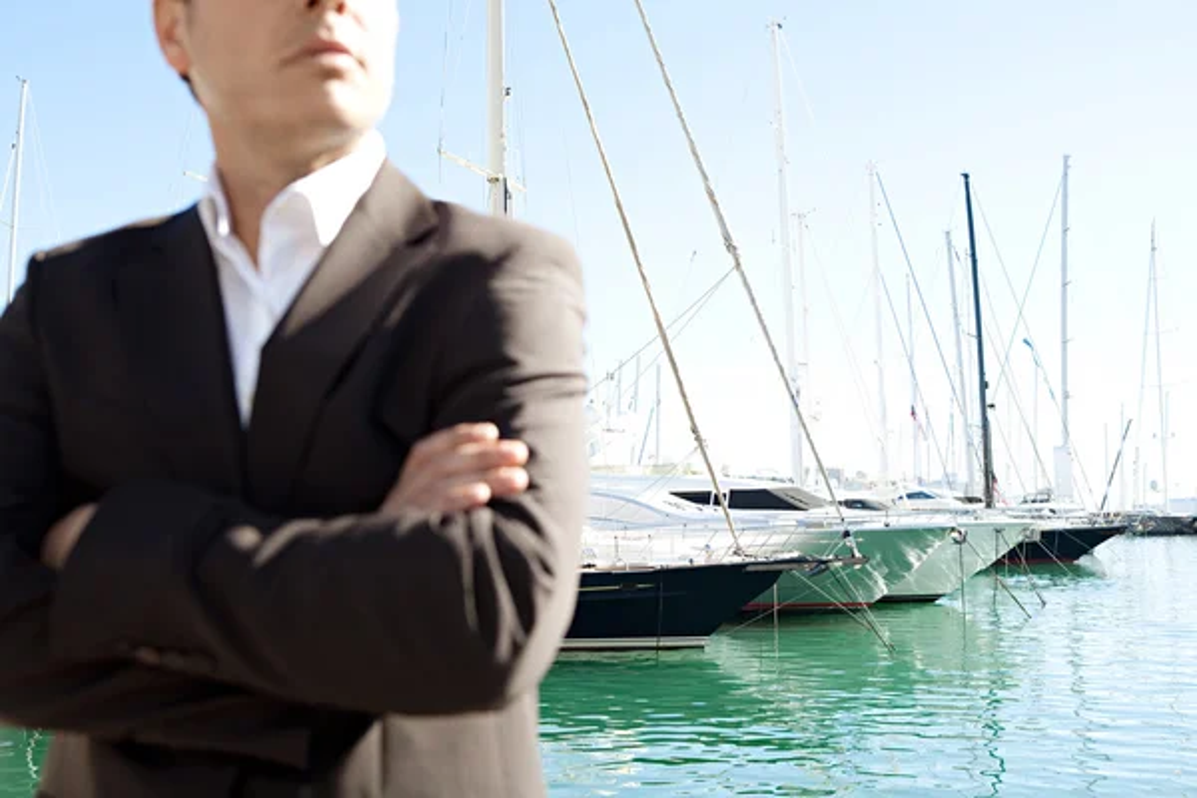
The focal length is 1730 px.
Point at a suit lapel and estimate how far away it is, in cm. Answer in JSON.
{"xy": [332, 328], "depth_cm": 136.8}
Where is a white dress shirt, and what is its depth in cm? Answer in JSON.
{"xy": [280, 252], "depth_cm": 143.2}
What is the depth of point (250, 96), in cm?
141.8
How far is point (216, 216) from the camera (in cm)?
147.5
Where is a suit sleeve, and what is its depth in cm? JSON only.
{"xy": [374, 567], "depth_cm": 125.9}
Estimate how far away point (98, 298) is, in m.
1.45
